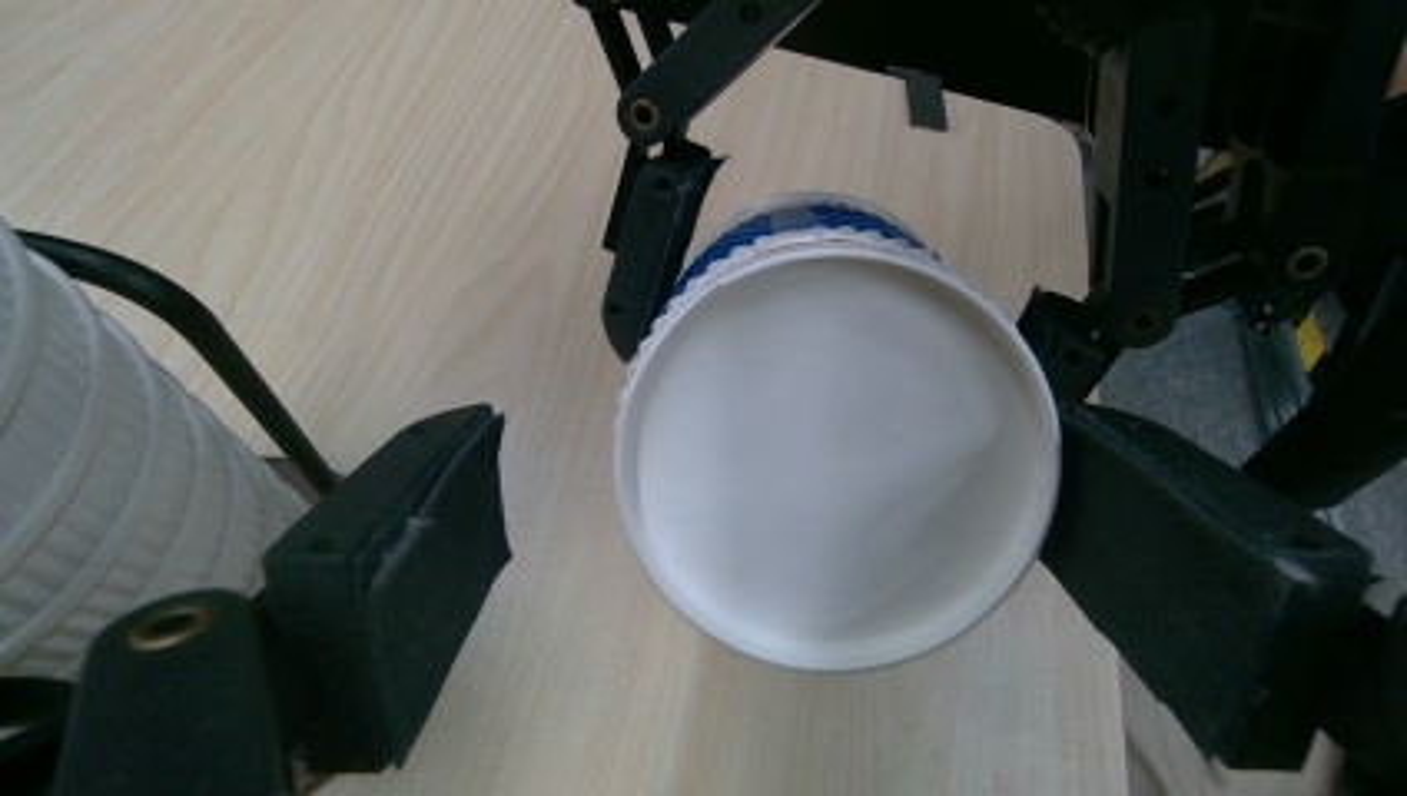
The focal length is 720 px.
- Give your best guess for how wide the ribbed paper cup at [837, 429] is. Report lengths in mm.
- 52 millimetres
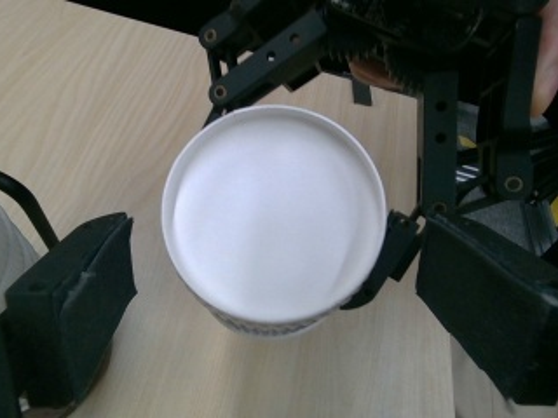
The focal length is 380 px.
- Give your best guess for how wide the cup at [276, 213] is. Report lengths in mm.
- 57 millimetres
